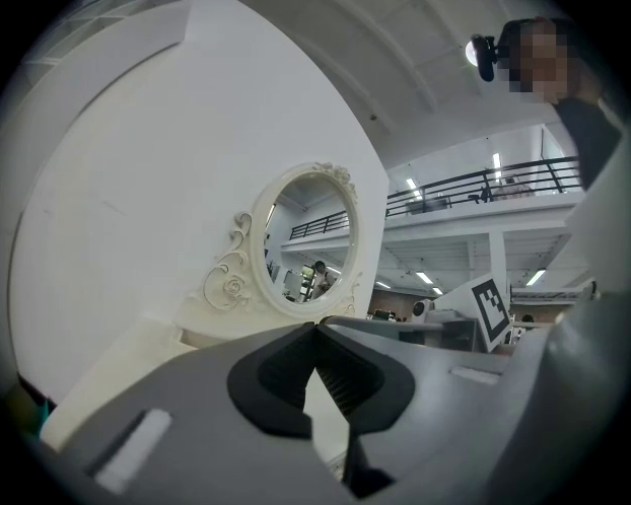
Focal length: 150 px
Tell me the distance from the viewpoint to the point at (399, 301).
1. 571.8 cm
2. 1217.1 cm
1

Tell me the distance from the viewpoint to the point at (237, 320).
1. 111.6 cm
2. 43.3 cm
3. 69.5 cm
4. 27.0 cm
2

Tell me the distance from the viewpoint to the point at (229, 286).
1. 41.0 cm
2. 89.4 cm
1

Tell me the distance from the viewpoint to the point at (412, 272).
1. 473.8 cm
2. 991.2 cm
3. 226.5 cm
1

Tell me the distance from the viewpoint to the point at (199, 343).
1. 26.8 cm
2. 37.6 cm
1

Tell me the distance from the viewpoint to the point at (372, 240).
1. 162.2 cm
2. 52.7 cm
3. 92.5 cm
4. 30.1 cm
3

